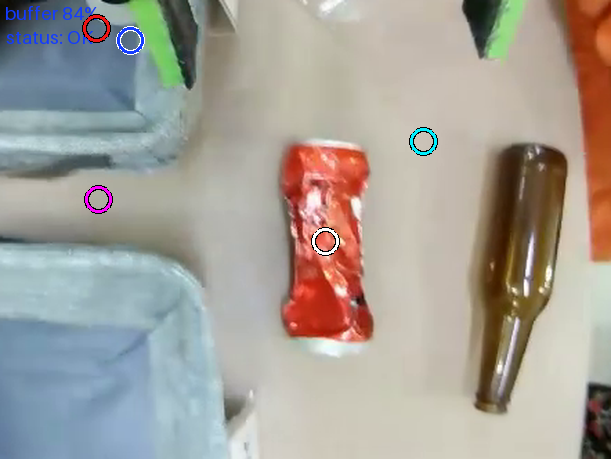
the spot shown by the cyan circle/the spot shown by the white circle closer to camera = The spot shown by the white circle.
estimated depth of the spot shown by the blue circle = 30cm.
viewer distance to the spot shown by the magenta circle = 30cm.
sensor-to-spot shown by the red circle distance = 29cm.
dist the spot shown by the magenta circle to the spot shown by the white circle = 14cm.
